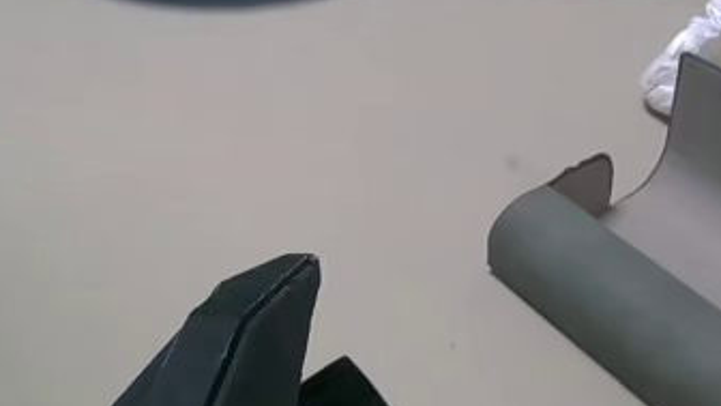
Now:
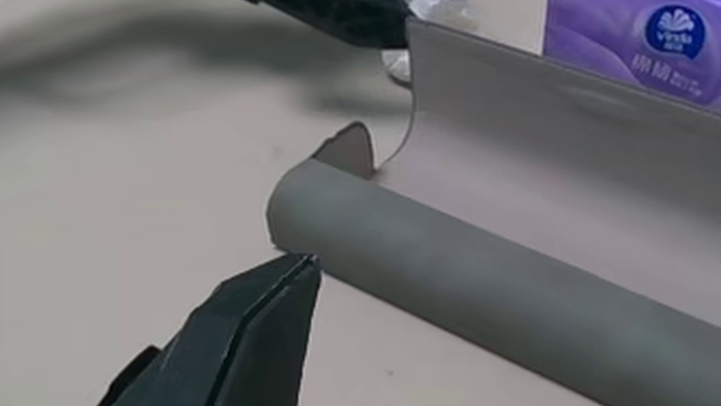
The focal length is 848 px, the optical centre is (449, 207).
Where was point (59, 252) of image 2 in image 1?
[281, 230]
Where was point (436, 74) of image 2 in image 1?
[699, 116]
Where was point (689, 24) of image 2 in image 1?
out of view
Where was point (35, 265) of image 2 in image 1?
[257, 238]
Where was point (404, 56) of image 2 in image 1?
[667, 86]
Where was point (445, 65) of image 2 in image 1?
[711, 109]
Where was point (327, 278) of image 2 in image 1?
[538, 319]
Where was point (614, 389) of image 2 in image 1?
out of view
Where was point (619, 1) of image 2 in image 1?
out of view
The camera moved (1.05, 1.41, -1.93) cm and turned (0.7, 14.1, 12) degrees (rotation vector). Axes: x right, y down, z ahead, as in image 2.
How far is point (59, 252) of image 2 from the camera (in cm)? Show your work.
Match in image 1: (281, 230)
Lens distortion: small
With the camera's turn undone = (281, 230) rotated by (-0.7, -14.1, -12) degrees = (60, 303)
Disparity in y = 303 - 252 = 51 px
Pixels from centre = 303 - 207 = 96 px
Depth = (focal length * move down - pixels from centre * move ahead) / disparity = (848 * 1.41 - 96 * (-1.93)) / 51 = (1195.68 - (-185.28)) / 51 = 1380.96 / 51 = 27.1 cm
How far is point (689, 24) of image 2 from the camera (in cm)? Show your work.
Match in image 1: out of view, so can't triangulate
Estimated depth: about 32.3 cm
